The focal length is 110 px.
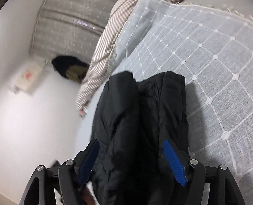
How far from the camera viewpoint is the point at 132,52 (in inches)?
27.76

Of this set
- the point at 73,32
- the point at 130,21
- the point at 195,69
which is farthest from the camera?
the point at 73,32

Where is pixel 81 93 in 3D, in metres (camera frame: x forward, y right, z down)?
(1.217, -0.528, -0.106)

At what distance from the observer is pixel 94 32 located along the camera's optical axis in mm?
1825

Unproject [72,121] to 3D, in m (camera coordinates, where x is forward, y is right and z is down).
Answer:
(1.861, -0.995, 0.340)

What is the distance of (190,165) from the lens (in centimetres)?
6.0

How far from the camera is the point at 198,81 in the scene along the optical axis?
7.76 inches

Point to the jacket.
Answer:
[140, 119]

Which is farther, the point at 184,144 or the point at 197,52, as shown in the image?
the point at 197,52

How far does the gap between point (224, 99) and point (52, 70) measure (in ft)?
9.415

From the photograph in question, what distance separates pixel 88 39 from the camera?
191.7 centimetres

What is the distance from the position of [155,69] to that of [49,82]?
238.6 centimetres

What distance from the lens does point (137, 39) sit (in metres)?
0.634

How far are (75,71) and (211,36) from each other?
237.7 centimetres

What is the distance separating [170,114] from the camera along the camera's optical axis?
0.154 m

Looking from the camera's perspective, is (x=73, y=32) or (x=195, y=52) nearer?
(x=195, y=52)

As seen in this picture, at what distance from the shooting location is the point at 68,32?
1737mm

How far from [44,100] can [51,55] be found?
3.764ft
